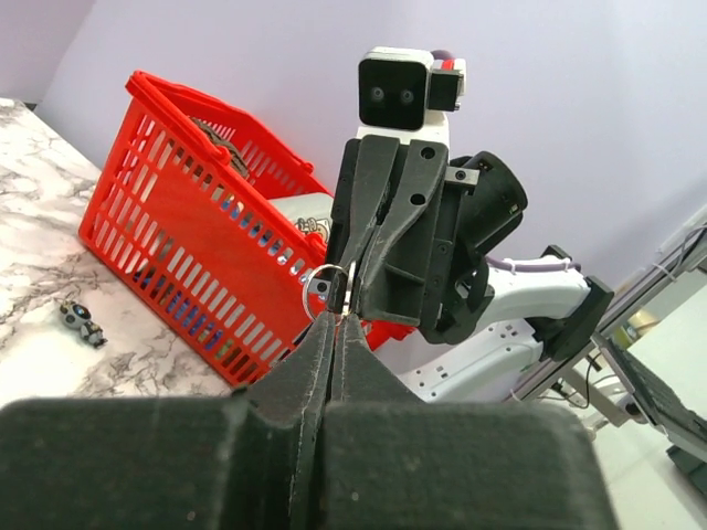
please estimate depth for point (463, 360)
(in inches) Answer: 20.7 in
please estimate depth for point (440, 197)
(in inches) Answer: 9.4 in
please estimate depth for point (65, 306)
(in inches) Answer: 18.1 in
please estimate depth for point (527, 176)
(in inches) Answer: 28.5 in
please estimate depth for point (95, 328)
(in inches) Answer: 18.6 in
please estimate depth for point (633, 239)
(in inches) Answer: 29.1 in
